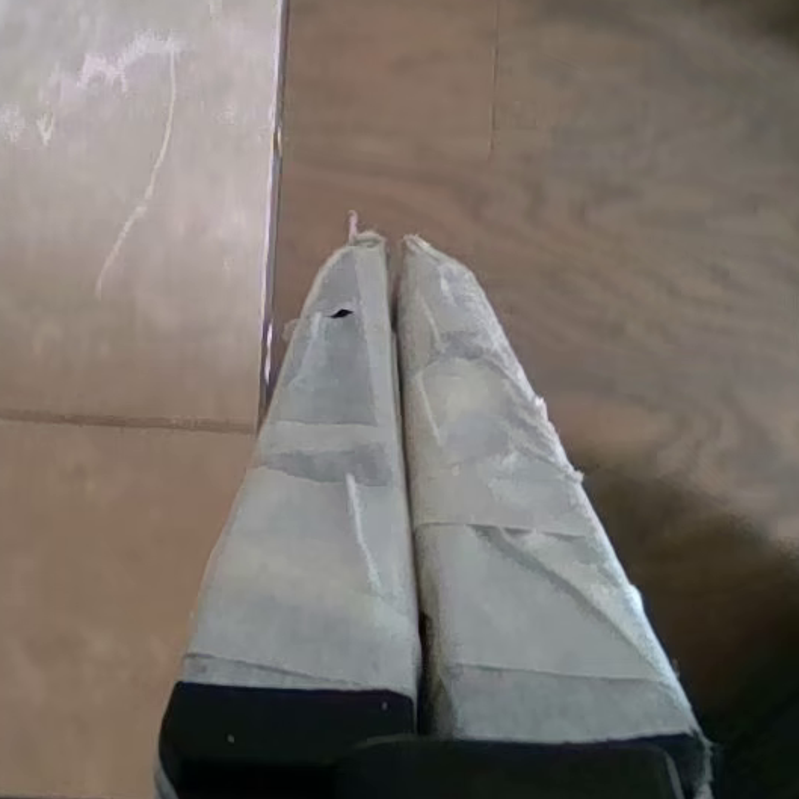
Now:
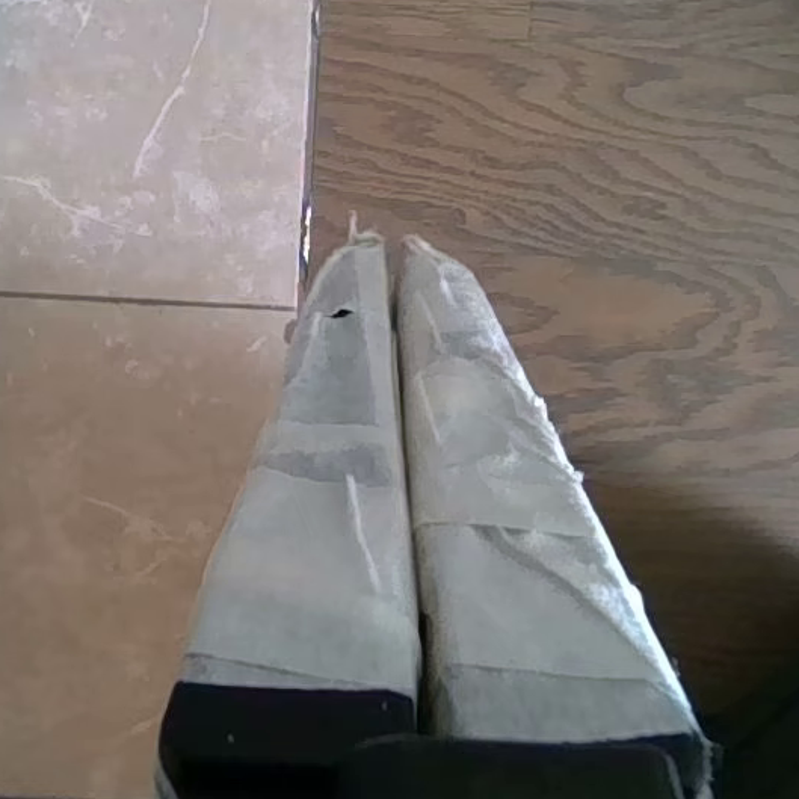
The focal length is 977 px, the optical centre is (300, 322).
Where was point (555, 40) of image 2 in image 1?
[516, 159]
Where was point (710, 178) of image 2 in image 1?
[671, 299]
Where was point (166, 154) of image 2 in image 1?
[128, 273]
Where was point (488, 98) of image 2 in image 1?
[450, 218]
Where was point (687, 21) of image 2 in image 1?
[649, 142]
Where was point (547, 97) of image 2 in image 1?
[509, 217]
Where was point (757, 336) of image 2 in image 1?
[719, 456]
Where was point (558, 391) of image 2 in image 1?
hidden
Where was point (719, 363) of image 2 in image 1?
[680, 483]
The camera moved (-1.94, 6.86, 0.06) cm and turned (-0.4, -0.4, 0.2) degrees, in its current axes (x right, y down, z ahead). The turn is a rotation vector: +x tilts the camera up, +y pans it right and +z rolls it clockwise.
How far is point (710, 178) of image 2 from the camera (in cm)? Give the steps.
Match in image 1: (671, 299)
Lens distortion: small
Corrected for the turn = (671, 299) rotated by (0.4, 0.4, -0.2) degrees = (679, 291)
Disparity in y = 291 - 178 = 113 px
Pixels from centre = 291 - 322 = -31 px
Depth = (focal length * move down - pixels from centre * move ahead) / disparity = (977 * 6.86 - (-31) * 0.06) / 113 = (6702.22 - (-1.86)) / 113 = 6704.08 / 113 = 59.3 cm
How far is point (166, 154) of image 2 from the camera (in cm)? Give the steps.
Match in image 1: (128, 273)
Lens distortion: small
Corrected for the turn = (128, 273) rotated by (0.4, 0.4, -0.2) degrees = (135, 267)
Disparity in y = 267 - 154 = 113 px
Pixels from centre = 267 - 322 = -55 px
Depth = (focal length * move down - pixels from centre * move ahead) / disparity = (977 * 6.86 - (-55) * 0.06) / 113 = (6702.22 - (-3.3)) / 113 = 6705.52 / 113 = 59.3 cm
